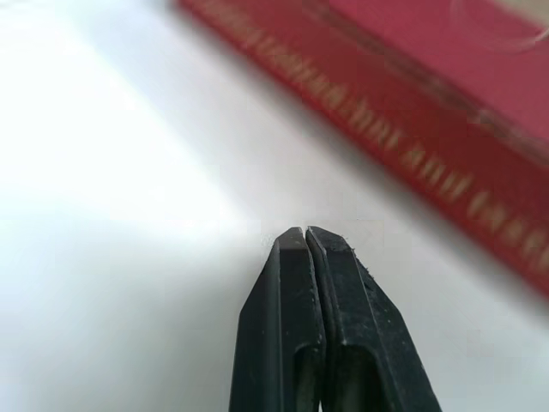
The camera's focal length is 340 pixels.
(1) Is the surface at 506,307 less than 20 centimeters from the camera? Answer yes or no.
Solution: Yes
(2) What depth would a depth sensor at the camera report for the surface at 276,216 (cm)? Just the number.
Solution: 10.8
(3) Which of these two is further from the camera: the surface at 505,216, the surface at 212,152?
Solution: surface at 212,152
